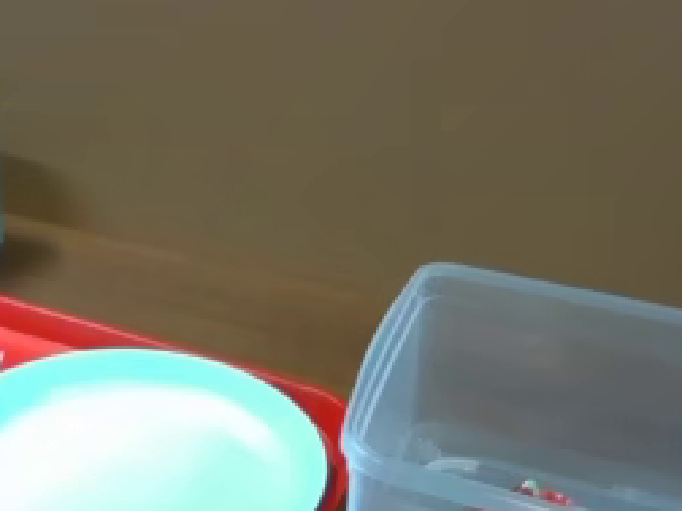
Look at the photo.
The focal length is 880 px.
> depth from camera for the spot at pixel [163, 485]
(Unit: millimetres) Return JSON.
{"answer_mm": 401}
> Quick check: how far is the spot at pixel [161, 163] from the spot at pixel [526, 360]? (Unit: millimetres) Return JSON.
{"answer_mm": 341}
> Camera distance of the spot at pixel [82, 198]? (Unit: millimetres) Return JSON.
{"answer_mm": 687}
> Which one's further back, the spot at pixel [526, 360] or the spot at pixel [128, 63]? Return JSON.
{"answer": "spot at pixel [128, 63]"}
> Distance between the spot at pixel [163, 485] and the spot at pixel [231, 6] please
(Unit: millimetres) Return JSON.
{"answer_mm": 344}
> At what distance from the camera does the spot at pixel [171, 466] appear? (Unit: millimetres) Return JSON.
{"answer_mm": 415}
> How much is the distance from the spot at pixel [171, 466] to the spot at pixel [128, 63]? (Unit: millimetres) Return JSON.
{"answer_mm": 338}
